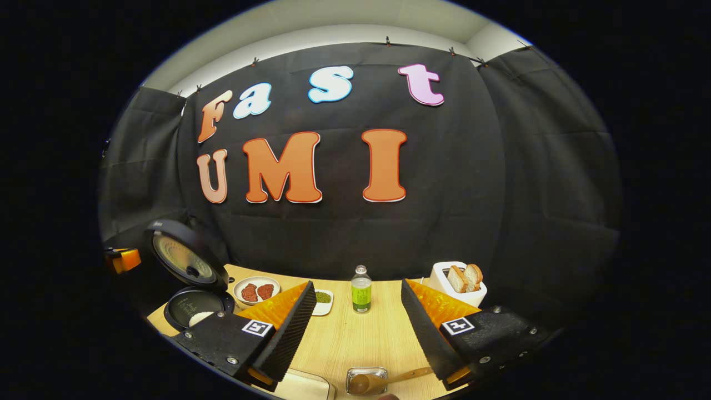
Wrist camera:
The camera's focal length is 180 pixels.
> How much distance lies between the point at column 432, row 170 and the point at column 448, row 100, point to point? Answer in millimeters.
374 millimeters.
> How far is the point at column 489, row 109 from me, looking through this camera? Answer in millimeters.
539 millimeters.
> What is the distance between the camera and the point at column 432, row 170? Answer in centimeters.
60.0 centimeters.
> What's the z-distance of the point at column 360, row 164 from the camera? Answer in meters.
0.608 meters.
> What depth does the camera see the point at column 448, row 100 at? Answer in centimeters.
55.5 centimeters.
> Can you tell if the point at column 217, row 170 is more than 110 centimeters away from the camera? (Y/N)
N.
